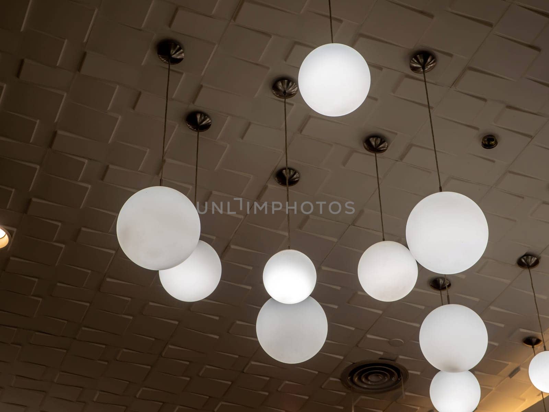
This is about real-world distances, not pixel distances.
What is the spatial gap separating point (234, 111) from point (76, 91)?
2.47 feet

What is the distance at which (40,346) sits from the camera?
414 cm

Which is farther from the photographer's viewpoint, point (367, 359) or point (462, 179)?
point (367, 359)

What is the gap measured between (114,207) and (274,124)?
1024 millimetres

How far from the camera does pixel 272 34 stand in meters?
2.75

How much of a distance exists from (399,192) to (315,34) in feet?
3.39

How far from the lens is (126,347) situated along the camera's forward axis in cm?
418

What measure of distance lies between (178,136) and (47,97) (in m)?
0.64

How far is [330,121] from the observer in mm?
3057

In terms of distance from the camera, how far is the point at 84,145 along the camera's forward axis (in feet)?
10.2

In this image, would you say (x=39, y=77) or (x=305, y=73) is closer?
(x=305, y=73)

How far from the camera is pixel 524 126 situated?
3.03 m

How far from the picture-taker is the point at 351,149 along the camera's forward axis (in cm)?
317

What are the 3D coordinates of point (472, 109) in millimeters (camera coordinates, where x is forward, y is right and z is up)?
(2977, 959, 467)

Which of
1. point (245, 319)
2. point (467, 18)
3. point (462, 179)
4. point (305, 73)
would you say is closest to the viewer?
point (305, 73)

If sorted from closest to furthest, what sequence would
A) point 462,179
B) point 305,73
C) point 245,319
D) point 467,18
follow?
1. point 305,73
2. point 467,18
3. point 462,179
4. point 245,319

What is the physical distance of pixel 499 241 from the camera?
139 inches

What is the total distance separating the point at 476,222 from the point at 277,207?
1.64 metres

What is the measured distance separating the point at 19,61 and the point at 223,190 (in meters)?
1.19

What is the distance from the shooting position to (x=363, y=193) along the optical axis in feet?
11.0

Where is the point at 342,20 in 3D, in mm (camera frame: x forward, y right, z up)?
(2699, 297, 814)

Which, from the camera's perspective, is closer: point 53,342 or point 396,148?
point 396,148

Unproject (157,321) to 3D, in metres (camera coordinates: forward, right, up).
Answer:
(4.02, -0.76, -0.75)
